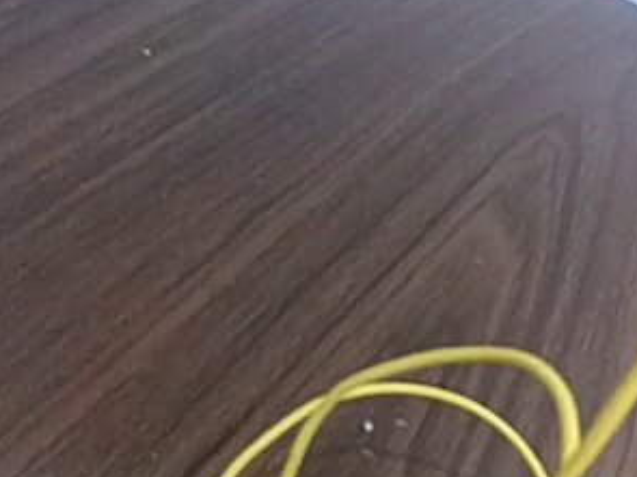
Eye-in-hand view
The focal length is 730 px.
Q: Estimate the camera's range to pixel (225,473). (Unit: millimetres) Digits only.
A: 137
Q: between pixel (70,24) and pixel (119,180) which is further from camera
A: pixel (70,24)
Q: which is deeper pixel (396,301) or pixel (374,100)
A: pixel (374,100)
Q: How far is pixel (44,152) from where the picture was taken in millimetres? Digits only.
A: 188
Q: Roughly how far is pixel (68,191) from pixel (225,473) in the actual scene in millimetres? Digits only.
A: 86
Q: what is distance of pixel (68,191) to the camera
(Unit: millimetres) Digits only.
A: 181
